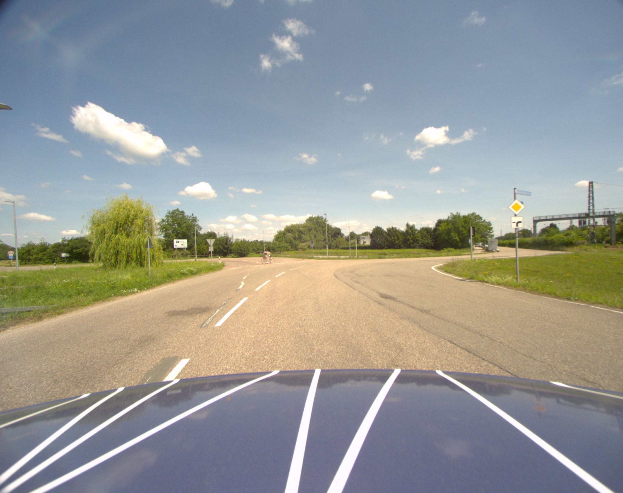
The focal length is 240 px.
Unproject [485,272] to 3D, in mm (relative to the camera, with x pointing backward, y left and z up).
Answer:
(-12313, -9332, -1382)

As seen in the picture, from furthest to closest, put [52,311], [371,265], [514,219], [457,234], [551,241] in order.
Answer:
[457,234], [551,241], [371,265], [514,219], [52,311]

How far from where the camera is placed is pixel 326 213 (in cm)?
3350

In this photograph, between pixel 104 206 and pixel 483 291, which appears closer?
pixel 483 291

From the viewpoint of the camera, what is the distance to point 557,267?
13.4 metres

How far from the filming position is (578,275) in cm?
1049

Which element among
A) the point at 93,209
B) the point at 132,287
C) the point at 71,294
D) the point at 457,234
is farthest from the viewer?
the point at 457,234

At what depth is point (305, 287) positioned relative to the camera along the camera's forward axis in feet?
33.0

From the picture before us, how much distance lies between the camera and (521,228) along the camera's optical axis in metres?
8.06

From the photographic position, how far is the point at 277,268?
22.1 m

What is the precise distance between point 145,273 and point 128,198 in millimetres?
19614

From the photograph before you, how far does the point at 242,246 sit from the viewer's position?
55.7 meters

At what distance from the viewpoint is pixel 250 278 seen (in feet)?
48.7

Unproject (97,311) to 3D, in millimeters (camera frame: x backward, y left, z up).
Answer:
(-7799, 6901, -2116)

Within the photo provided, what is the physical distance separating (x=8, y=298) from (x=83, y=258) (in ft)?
239

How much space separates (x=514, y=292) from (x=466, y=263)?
27.5ft

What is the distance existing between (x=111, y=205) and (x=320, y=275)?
1170 inches

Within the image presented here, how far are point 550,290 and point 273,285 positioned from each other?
9.97 m

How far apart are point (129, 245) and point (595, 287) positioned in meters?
38.0

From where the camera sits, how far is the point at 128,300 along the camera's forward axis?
375 inches

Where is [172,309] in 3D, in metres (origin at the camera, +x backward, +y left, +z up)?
(-7.53, 4.39, -1.99)

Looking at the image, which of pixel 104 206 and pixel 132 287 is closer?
pixel 132 287

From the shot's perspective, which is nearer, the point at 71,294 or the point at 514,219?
the point at 514,219
